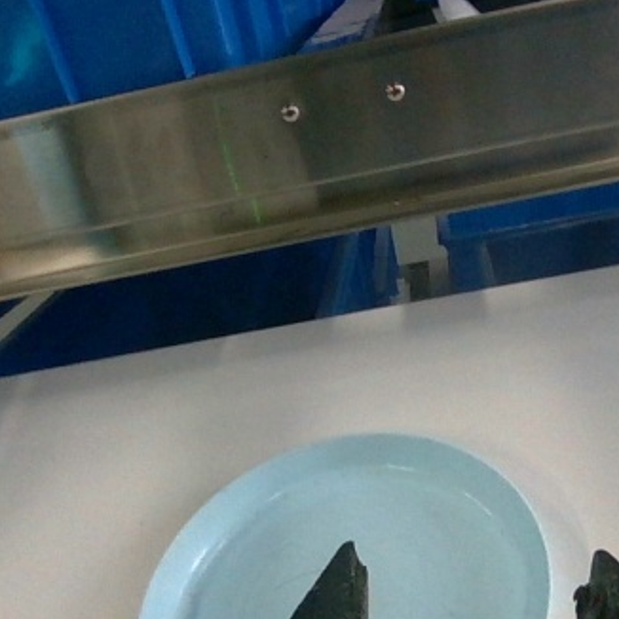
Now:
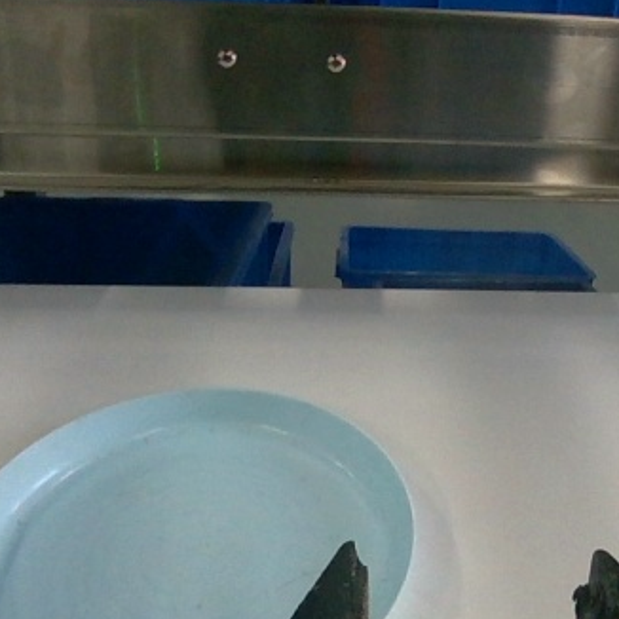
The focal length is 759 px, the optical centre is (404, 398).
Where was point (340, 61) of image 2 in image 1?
[399, 89]
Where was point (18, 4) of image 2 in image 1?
[97, 112]
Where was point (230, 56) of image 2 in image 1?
[293, 110]
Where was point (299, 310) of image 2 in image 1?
[404, 329]
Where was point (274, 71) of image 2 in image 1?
[339, 113]
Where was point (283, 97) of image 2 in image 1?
[353, 136]
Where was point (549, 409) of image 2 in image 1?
out of view
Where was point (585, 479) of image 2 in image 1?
out of view
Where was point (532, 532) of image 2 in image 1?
out of view
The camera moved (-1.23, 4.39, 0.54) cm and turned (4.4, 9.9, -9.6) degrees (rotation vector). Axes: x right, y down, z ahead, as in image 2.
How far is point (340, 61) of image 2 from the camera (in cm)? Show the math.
Match in image 1: (399, 89)
Lens distortion: small
Corrected for the turn = (399, 89) rotated by (-4.4, -9.9, 9.6) degrees = (315, 145)
Shift in y = 145 − 61 = 84 px
Pixels from centre = 145 − 398 = -253 px
Depth = (focal length × move down − pixels from centre × move ahead) ÷ shift = (759 × 4.39 − (-253) × 0.54) ÷ 84 = (3332.01 − (-136.62)) ÷ 84 = 3468.63 ÷ 84 = 41.3 cm
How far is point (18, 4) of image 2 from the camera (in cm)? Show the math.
Match in image 1: (97, 112)
Lens distortion: small
Corrected for the turn = (97, 112) rotated by (-4.4, -9.9, 9.6) degrees = (-4, 95)
Shift in y = 95 − 4 = 91 px
Pixels from centre = 95 − 398 = -303 px
Depth = (focal length × move down − pixels from centre × move ahead) ÷ shift = (759 × 4.39 − (-303) × 0.54) ÷ 91 = (3332.01 − (-163.62)) ÷ 91 = 3495.63 ÷ 91 = 38.4 cm
